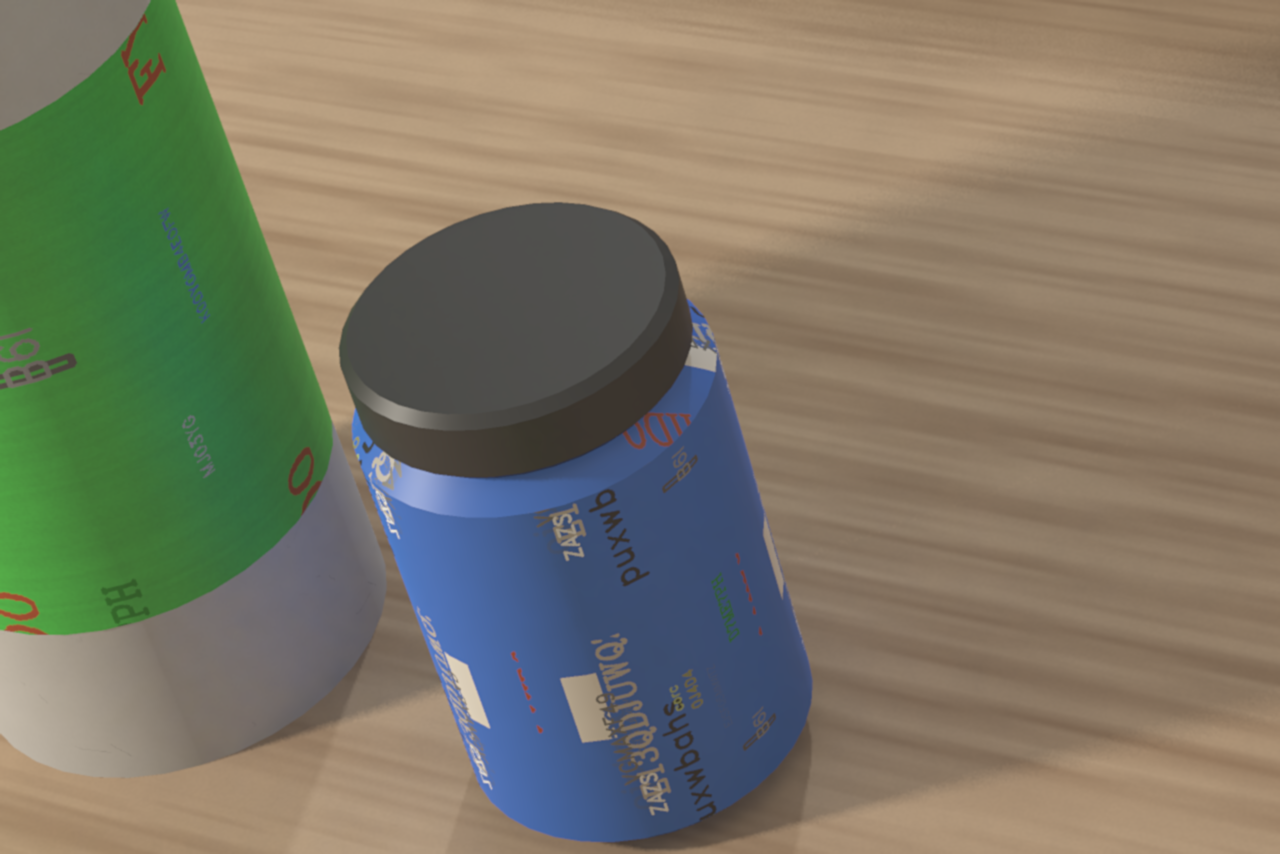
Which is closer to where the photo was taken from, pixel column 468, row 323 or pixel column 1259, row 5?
pixel column 468, row 323
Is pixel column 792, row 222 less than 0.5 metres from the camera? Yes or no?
no
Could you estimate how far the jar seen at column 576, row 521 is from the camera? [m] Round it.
0.73
